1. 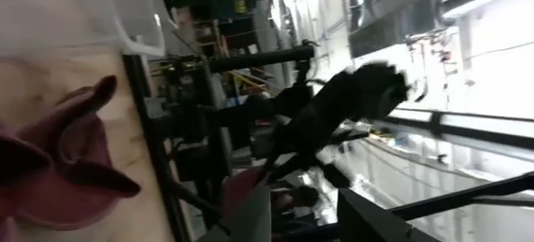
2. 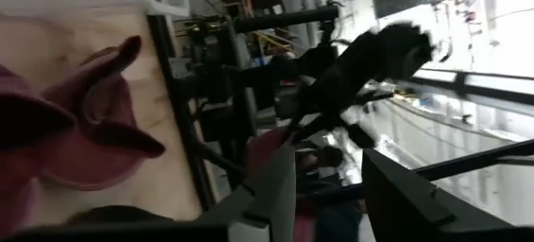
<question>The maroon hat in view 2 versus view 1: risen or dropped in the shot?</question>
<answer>risen</answer>
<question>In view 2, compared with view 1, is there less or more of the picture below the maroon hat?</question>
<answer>more</answer>
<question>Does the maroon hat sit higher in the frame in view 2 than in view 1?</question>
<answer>yes</answer>
